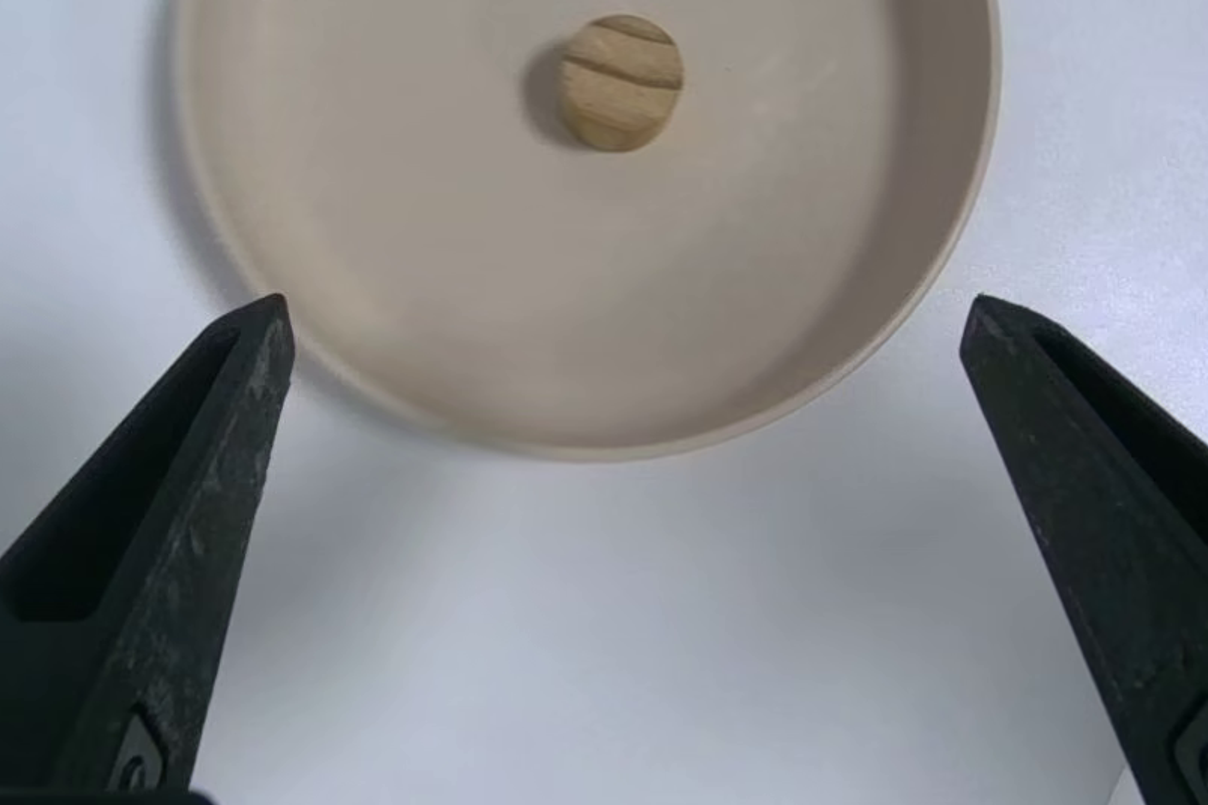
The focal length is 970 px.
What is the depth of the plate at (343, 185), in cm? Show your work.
Actual size: about 21.0 cm
Edge pixels: (178, 133), (992, 133)
Size in the image = 992 - 178 = 814 px
Distance from the camera = focal length * actual size / size in the image = 970 * 21.0 / 814 = 25.0 cm
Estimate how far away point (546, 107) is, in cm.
27.8
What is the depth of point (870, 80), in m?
0.275
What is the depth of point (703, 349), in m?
0.270
